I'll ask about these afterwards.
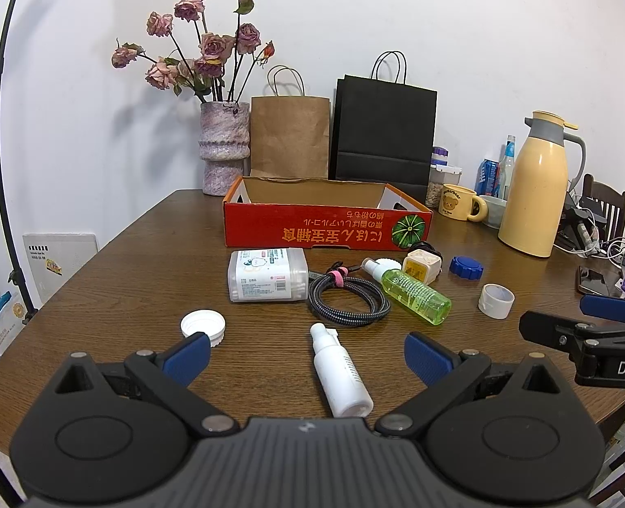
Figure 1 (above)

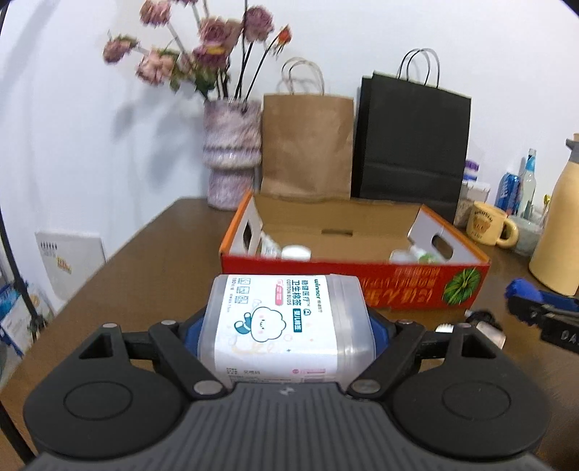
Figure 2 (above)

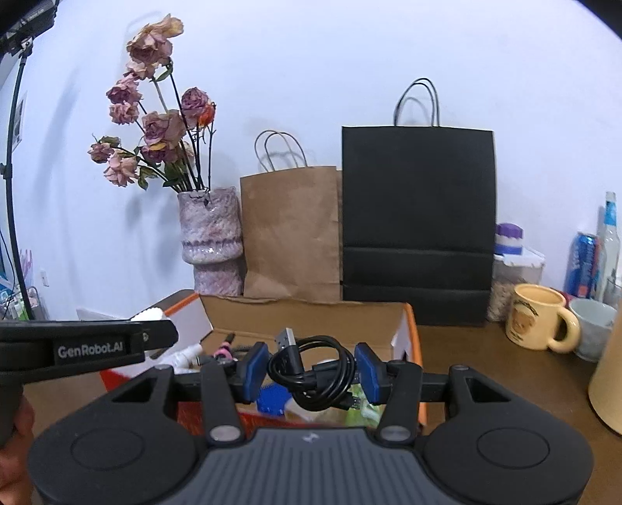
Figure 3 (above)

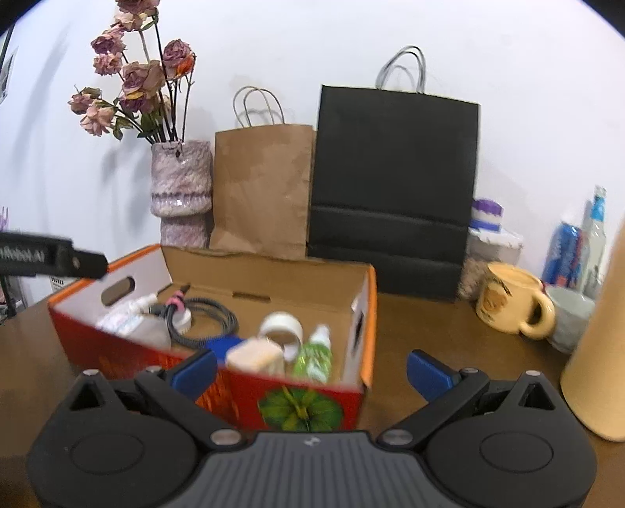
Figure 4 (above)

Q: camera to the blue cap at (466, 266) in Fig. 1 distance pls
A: about 41.6 cm
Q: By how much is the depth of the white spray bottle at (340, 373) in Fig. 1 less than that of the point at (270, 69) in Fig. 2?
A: 34.5 cm
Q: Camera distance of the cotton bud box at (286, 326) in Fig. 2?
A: about 9.6 cm
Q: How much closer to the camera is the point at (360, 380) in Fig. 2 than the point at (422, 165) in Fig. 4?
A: 33.8 cm
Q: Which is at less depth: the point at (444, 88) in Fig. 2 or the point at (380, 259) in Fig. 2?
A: the point at (380, 259) in Fig. 2
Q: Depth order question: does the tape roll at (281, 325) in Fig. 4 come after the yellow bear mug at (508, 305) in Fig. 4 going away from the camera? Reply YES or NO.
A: NO
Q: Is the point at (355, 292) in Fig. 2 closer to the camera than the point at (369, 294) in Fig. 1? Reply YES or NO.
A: YES
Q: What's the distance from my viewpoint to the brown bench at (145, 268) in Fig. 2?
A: about 35.1 cm
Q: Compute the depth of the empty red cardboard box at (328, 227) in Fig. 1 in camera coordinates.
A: about 45.4 cm
